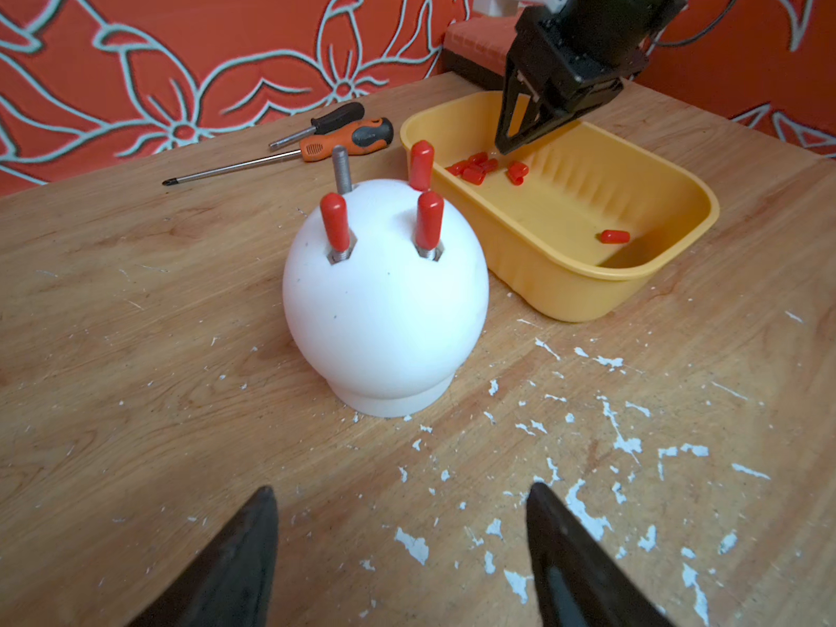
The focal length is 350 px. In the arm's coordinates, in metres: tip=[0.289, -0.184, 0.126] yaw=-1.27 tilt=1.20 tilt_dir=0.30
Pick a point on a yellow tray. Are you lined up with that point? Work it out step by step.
Yellow tray: at (597, 185)
Spot straight below the gripper: (401, 566)
Offset right in the picture ≈ 0.194 m
Offset up in the picture ≈ 0.280 m
Picture right, in the arm's axes = (cos(yaw), sin(yaw)) = (cos(-1.27), sin(-1.27)) = (0.296, -0.955)
Picture up, in the arm's axes = (-sin(yaw), cos(yaw)) = (0.955, 0.296)
Move = offset right · picture right + offset up · picture up = 0.194 · (0.296, -0.955) + 0.280 · (0.955, 0.296) = (0.325, -0.102) m
New position = tip + move = (0.289, -0.184) + (0.325, -0.102) = (0.614, -0.286) m
Distance to move = √(0.325² + (-0.102)²) = 0.341 m
Lined up (within 0.02 m)? 0.341 ≥ 0.02, so no
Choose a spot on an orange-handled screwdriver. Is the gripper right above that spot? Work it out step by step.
Orange-handled screwdriver: at (365, 137)
Spot straight below the gripper: (401, 566)
Offset right in the picture ≈ -0.036 m
Offset up in the picture ≈ 0.374 m
Picture right, in the arm's axes = (cos(yaw), sin(yaw)) = (cos(-1.27), sin(-1.27)) = (0.296, -0.955)
Picture up, in the arm's axes = (-sin(yaw), cos(yaw)) = (0.955, 0.296)
Move = offset right · picture right + offset up · picture up = -0.036 · (0.296, -0.955) + 0.374 · (0.955, 0.296) = (0.347, 0.145) m
New position = tip + move = (0.289, -0.184) + (0.347, 0.145) = (0.636, -0.039) m
Distance to move = √(0.347² + 0.145²) = 0.376 m
Lined up (within 0.02 m)? 0.376 ≥ 0.02, so no
